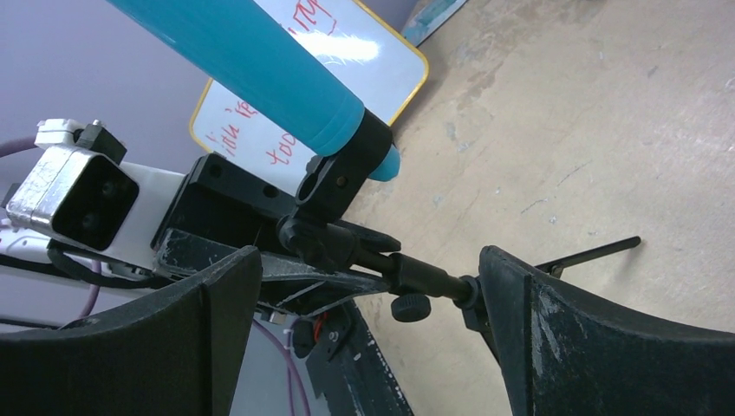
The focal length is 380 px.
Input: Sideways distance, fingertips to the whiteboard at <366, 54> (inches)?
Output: It's 0.4 in to the left.
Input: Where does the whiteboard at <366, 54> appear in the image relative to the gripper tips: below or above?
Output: In the image, the whiteboard at <366, 54> is above the gripper tips.
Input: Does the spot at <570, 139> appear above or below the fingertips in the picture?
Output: In the picture, the spot at <570, 139> is above the fingertips.
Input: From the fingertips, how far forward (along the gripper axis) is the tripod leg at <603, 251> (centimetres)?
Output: Close to 7.0 cm.
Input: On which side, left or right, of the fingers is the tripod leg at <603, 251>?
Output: Should be right.
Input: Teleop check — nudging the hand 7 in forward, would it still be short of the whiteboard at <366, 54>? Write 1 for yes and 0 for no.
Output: 1
